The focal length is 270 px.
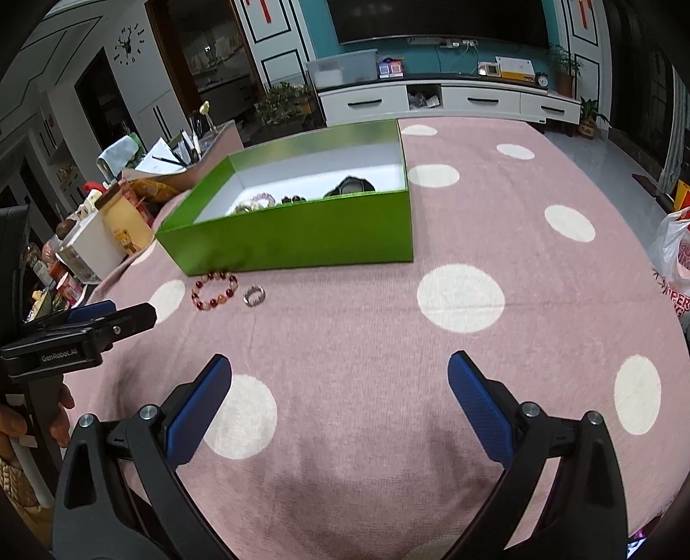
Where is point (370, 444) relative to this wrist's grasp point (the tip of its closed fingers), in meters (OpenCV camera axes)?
(0.017, 0.065, 0.011)

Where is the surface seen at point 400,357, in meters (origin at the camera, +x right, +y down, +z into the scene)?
(0.041, 0.054, 0.176)

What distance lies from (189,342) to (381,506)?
22.1 centimetres

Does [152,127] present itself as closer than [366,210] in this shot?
No

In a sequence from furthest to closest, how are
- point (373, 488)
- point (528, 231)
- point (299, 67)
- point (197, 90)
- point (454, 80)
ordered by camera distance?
point (197, 90) → point (299, 67) → point (454, 80) → point (528, 231) → point (373, 488)

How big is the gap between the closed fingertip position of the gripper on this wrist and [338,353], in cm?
6.2

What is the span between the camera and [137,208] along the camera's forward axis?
1.386ft

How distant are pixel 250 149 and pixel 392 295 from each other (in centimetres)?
31.9

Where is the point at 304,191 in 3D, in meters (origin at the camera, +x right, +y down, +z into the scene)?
(-0.053, -0.125, 0.360)

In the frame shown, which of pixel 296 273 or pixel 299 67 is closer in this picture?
pixel 296 273

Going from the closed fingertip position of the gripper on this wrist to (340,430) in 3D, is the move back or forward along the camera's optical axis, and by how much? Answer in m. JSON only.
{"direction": "forward", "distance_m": 0.022}

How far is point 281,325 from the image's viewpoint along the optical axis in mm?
218

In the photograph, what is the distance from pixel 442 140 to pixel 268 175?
1.016 ft

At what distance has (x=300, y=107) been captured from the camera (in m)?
1.647

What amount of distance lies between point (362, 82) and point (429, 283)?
1.805 meters

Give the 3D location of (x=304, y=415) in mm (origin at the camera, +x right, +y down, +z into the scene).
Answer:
(-25, 92, 162)

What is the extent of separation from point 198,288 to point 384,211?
0.223 m

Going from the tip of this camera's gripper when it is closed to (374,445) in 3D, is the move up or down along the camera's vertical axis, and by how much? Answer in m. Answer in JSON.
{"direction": "down", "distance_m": 0.066}

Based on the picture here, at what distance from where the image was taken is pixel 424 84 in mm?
1410

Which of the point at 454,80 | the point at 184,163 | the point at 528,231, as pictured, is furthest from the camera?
the point at 454,80

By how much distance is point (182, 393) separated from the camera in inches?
2.99

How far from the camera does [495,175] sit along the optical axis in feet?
0.984

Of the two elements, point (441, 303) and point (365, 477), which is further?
point (441, 303)

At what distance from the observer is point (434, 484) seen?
11.3cm

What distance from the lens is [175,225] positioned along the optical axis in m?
0.278

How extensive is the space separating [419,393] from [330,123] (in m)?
1.940

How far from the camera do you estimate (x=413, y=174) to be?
335 mm
